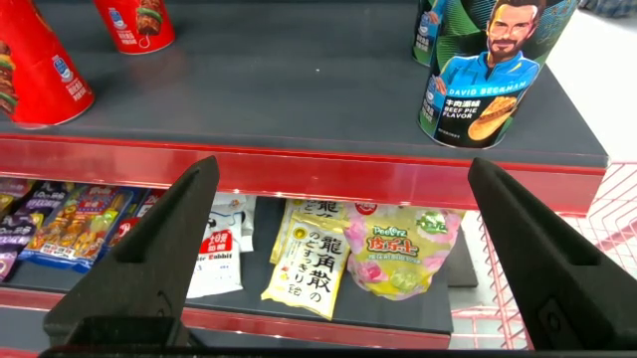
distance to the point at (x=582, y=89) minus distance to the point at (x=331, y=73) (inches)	57.5
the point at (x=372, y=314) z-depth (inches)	22.4
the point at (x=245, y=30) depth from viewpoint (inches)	16.5
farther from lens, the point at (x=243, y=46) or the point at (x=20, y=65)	point at (x=243, y=46)
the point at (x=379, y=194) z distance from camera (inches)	10.3
